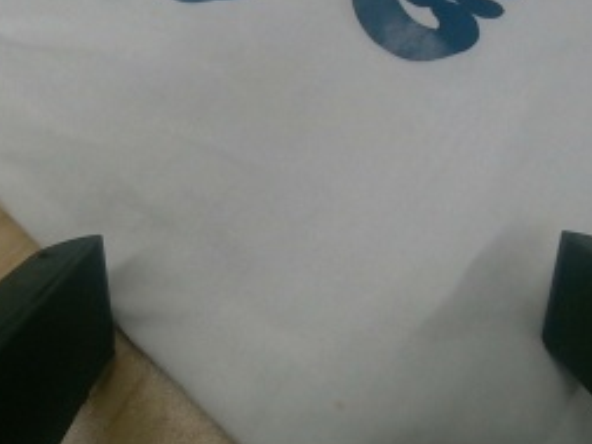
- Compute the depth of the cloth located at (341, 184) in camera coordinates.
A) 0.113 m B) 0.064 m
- A)
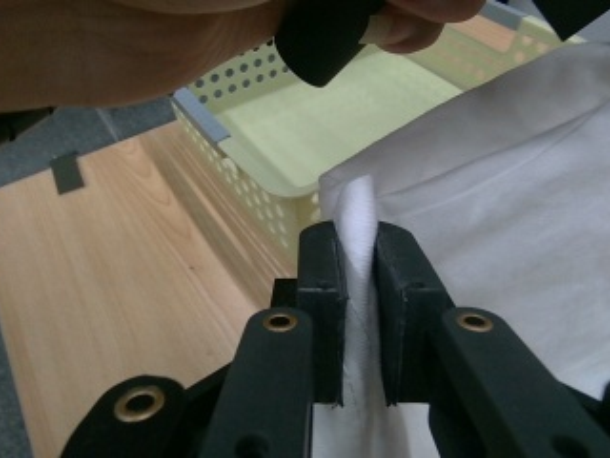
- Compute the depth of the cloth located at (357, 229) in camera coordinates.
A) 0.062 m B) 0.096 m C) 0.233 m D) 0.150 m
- B)
